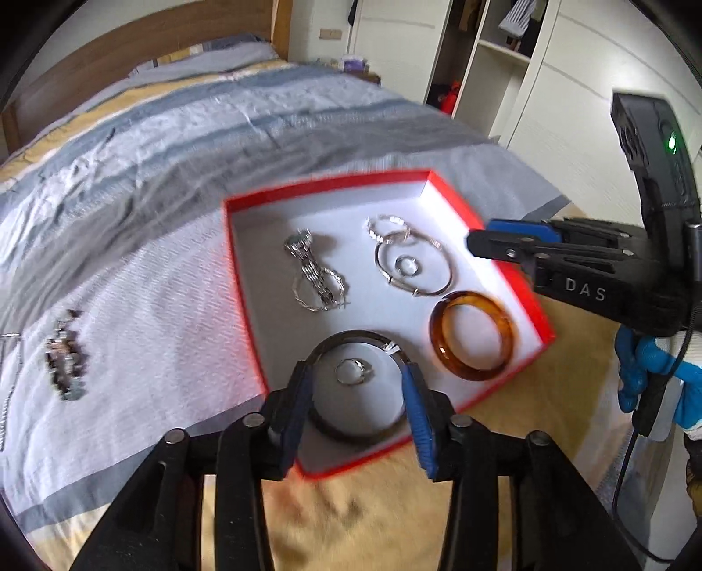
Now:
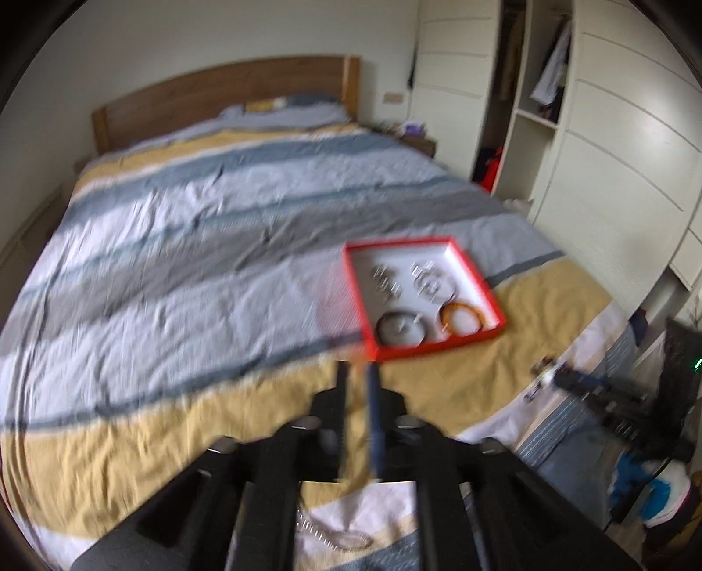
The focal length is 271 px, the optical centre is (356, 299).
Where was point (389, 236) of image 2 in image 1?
[320, 174]
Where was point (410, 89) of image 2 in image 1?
[351, 22]
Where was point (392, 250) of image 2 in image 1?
[324, 199]
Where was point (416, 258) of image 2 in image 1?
[371, 210]
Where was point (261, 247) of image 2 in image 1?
[114, 231]
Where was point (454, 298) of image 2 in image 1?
[453, 286]
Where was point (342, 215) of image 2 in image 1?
[246, 151]
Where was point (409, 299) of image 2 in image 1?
[365, 301]
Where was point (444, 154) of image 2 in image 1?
[391, 87]
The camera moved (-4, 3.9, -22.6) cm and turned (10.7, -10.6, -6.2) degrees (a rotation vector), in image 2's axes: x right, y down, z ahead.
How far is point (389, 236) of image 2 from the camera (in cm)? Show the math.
In image 1: (320, 174)
Lens distortion: too large to triangulate
Depth ≈ 53.1 cm
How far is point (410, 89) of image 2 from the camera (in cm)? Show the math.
In image 1: (351, 22)
Lens distortion: too large to triangulate
Depth ≈ 165.2 cm
